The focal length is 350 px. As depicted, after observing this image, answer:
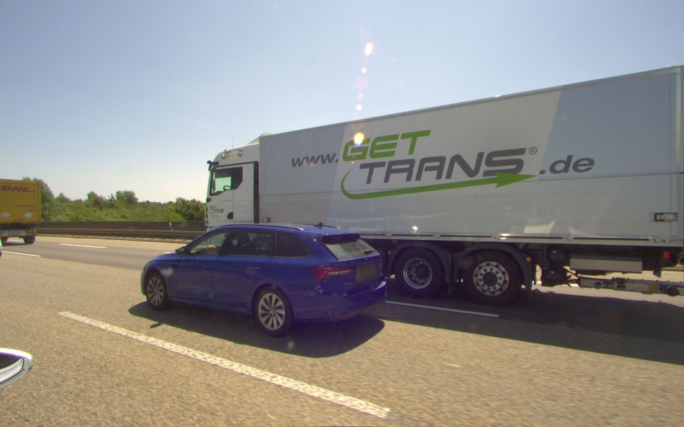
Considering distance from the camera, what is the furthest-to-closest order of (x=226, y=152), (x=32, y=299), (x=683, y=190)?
(x=226, y=152) > (x=32, y=299) > (x=683, y=190)

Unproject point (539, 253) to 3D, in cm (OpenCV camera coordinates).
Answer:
(357, 59, 635)

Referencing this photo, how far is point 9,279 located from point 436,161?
10822 millimetres

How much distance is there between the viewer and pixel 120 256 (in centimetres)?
1494

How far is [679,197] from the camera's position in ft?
16.3

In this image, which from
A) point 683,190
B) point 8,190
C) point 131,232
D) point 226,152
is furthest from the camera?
point 131,232

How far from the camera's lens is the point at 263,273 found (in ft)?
15.4

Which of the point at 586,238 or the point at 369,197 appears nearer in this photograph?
the point at 586,238

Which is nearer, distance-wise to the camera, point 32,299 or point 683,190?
point 683,190

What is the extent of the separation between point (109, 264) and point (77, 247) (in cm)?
998

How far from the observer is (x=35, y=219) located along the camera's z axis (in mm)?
23260

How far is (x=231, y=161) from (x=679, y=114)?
30.3 ft

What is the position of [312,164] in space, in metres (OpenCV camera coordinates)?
(-0.70, -1.26, 8.20)

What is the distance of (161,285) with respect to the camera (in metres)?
5.91

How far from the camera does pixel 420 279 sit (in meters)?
7.19

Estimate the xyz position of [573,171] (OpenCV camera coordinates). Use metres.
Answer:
(3.69, -0.75, 5.59)

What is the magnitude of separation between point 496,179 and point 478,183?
0.31m

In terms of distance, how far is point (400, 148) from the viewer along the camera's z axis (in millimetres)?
7127

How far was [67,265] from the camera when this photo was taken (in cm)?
1173

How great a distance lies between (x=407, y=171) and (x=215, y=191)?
578 cm

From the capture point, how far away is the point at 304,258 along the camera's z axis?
14.8ft

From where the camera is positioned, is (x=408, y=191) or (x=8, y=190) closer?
(x=408, y=191)

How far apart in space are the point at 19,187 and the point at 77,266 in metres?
16.6
